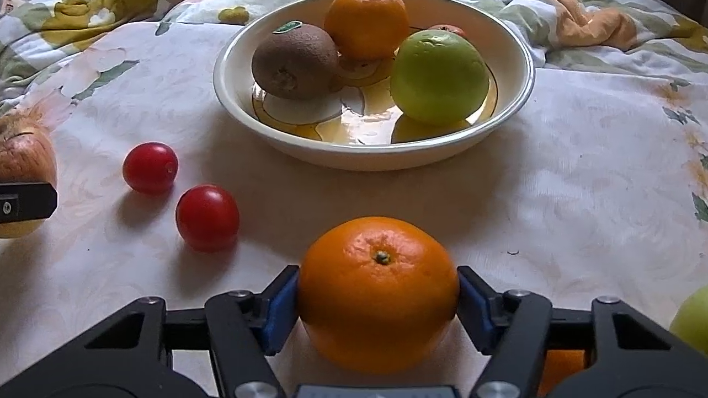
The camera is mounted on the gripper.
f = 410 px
Suppose a haze effect is added that grows stronger toward the top of the picture; which of the fuzzy brown kiwi or the red cherry tomato at column 208, row 219 looks hazier?
A: the fuzzy brown kiwi B: the red cherry tomato
A
In the camera image, which one lacks the other on its left side: the red cherry tomato at column 208, row 219 or the green apple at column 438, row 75?
A: the red cherry tomato B: the green apple
A
To widen the gap between the fuzzy brown kiwi and the green apple by moving only the fuzzy brown kiwi, should it be shoved right or left in the image?
A: left B: right
A
